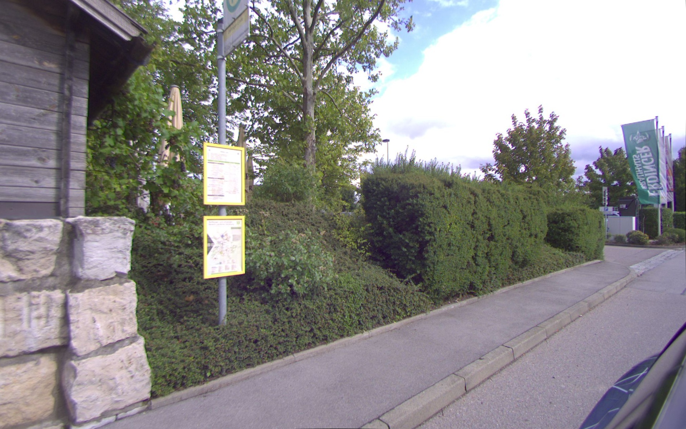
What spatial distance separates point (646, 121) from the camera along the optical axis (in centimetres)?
1957

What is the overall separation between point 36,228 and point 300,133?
30.7ft

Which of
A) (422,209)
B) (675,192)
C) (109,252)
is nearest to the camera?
(109,252)

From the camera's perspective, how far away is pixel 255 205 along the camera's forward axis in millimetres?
4606

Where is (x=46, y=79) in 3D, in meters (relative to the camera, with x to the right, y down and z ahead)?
(-2.04, -0.88, 2.48)

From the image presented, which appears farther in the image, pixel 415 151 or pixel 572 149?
pixel 572 149

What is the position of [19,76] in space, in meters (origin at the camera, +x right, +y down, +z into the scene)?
(-2.13, -0.86, 2.37)

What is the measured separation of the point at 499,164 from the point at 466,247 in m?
18.3

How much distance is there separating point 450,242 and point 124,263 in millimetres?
3860

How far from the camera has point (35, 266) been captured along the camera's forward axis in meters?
2.17

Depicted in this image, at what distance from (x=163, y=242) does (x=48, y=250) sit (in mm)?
1123

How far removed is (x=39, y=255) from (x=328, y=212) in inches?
144

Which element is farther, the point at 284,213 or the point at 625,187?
the point at 625,187

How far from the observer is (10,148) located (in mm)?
2329

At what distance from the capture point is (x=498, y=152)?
842 inches

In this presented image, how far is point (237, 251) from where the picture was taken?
325cm

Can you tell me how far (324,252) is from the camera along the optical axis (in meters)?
4.13

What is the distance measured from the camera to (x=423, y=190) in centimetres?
458

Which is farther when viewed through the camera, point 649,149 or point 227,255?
point 649,149

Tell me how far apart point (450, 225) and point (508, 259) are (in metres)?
2.13

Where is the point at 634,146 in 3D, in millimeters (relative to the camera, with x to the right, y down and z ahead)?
(16532, -3459, 19788)

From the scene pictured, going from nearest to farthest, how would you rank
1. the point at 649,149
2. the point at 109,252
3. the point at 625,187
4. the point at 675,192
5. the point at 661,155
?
the point at 109,252
the point at 649,149
the point at 661,155
the point at 675,192
the point at 625,187

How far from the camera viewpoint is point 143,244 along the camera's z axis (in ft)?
11.7
